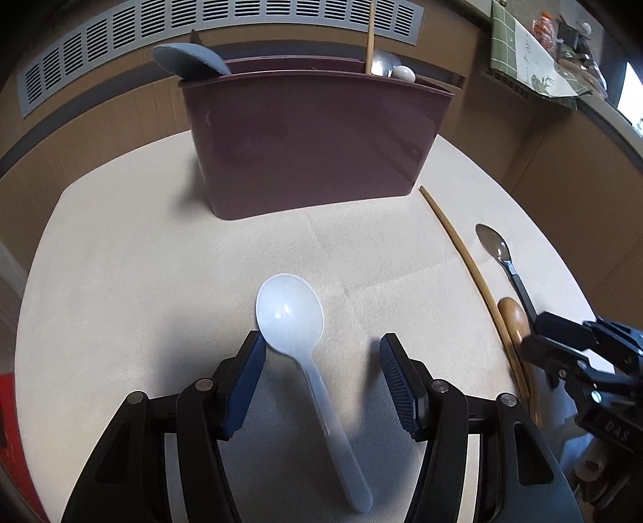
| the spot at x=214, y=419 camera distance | 0.06m. |
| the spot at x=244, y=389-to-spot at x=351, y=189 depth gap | 0.10m. |
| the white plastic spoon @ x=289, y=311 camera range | 0.13m. |
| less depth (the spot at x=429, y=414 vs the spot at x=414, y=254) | The spot at x=429, y=414. |
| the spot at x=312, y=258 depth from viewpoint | 0.16m. |
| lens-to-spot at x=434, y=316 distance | 0.14m. |
